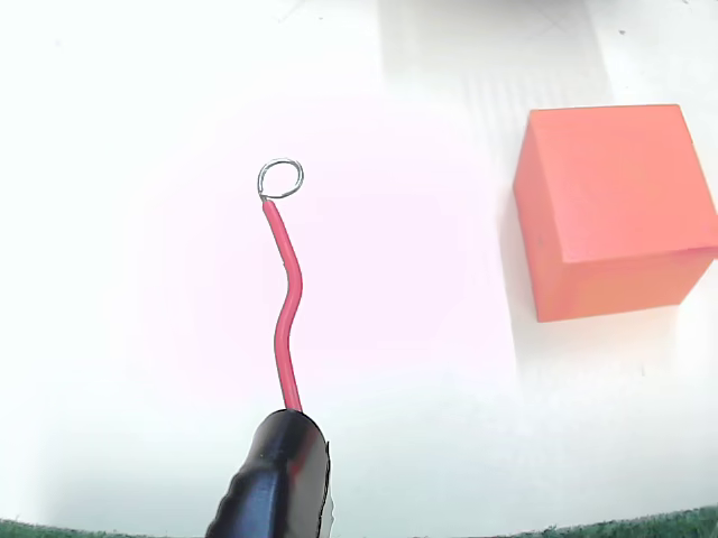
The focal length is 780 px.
Operator: Where along the depth axis is point [71, 223], counting from the camera? Answer in a sentence.
Robot: It's roughly 26.7cm from the lens.
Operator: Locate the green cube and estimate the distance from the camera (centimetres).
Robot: This photo doesn't show any green cube.
Operator: Give me the range from the camera to the cube seen at [611, 206]. Tell me briefly.
Robot: 21.3cm or so.
Operator: Depth to point [606, 515], please. Tell me briefly.
Robot: Somewhere near 22.0cm.
